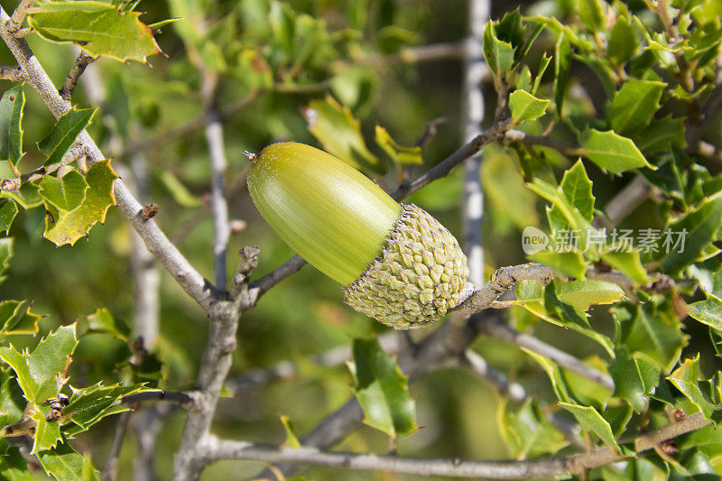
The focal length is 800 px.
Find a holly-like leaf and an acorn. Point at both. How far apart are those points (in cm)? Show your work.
Holly-like leaf: at (382, 389), depth ≈ 10.6 cm
Acorn: at (360, 235), depth ≈ 8.9 cm
Difference across the image ≈ 2.0 cm
Depth difference = 10.6 - 8.9 = 1.7 cm
Distance = sqrt(difference across the image^2 + depth difference^2) = sqrt(2.0^2 + 1.7^2) = 2.6 cm
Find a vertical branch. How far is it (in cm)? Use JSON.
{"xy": [217, 180], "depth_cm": 12.8}
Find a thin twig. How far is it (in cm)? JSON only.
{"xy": [450, 464], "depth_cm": 10.2}
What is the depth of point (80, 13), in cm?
8.1
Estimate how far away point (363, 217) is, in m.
0.09
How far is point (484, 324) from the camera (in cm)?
12.2
